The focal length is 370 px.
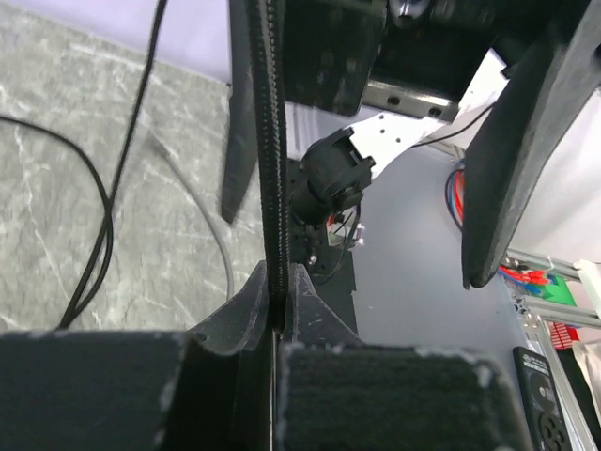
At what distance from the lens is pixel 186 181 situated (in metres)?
0.494

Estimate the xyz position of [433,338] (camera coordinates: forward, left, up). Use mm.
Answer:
(561, -206, -170)

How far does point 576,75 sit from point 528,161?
0.096ft

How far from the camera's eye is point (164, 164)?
49.2 cm

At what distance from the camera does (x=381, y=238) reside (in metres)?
0.623

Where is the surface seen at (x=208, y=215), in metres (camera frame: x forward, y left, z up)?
(0.485, 0.119, 0.016)

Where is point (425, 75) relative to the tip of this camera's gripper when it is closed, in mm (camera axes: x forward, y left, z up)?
(18, -64, 88)

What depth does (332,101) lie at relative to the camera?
17.0cm

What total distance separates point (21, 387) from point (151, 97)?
1.917 ft

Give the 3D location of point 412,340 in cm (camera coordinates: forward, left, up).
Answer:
(54.0, -16.7, -16.6)

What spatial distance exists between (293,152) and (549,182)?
0.989m

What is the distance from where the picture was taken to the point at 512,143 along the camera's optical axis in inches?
4.78

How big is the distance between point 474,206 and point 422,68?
71mm

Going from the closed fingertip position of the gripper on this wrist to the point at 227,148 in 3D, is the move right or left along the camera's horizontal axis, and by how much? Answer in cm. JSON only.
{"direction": "left", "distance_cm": 1.8}

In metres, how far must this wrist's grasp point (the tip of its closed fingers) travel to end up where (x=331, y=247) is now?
0.401

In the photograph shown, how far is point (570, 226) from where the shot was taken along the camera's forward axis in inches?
55.71

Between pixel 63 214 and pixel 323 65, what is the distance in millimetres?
364

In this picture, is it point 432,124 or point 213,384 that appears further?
point 432,124

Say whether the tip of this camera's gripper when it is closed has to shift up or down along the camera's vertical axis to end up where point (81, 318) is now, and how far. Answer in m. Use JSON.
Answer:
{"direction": "down", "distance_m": 0.070}

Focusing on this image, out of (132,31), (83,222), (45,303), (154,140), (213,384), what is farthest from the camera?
(132,31)

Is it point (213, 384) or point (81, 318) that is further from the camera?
point (81, 318)

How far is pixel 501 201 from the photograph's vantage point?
0.118m

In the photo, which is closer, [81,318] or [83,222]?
[81,318]

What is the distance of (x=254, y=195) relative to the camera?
54.1cm

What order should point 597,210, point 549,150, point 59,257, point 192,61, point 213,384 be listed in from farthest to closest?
1. point 597,210
2. point 192,61
3. point 59,257
4. point 549,150
5. point 213,384

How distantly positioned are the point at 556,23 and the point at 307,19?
86 mm

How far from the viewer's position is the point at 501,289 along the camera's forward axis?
71.6 cm
